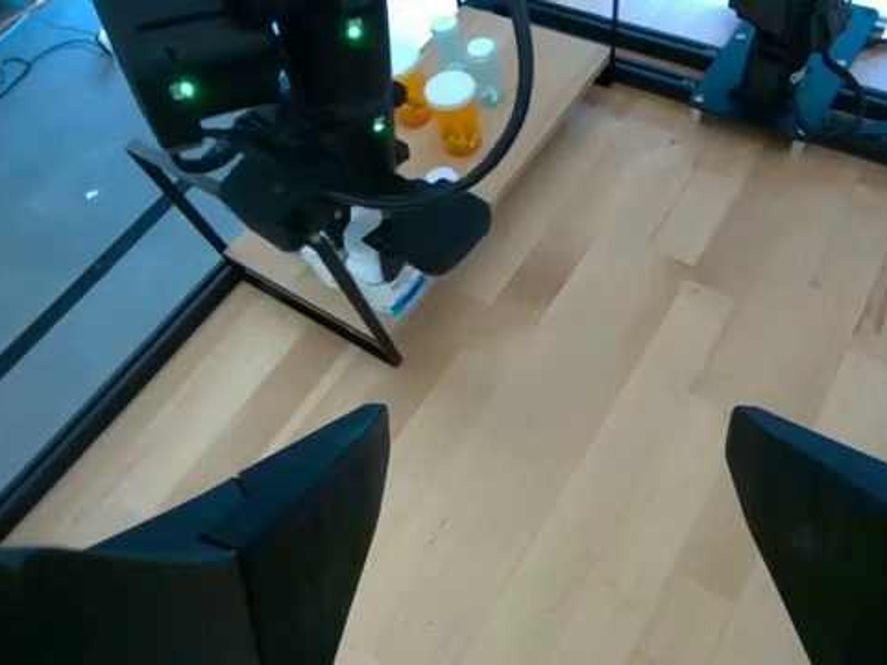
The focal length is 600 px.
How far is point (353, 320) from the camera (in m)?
0.505
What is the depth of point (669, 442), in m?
0.469
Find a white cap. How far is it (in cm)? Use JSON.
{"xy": [449, 91], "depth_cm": 53.0}
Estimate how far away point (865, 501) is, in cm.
7.1
